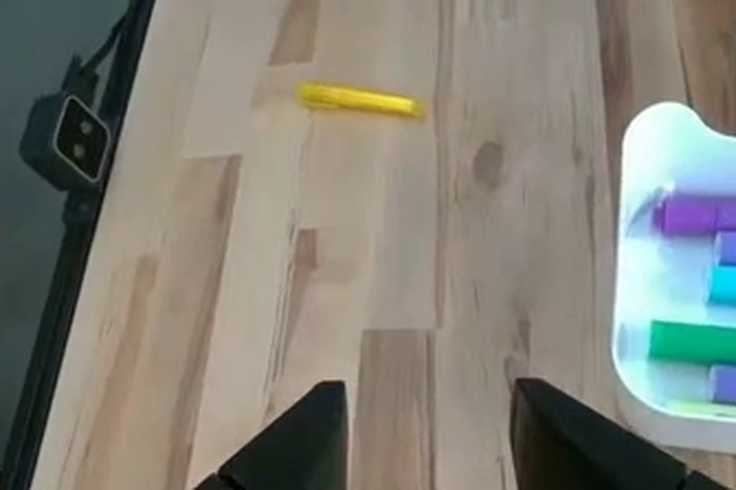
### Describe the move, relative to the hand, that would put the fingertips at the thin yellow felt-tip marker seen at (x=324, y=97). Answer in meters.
0.040 left / 0.008 up / 0.362 forward

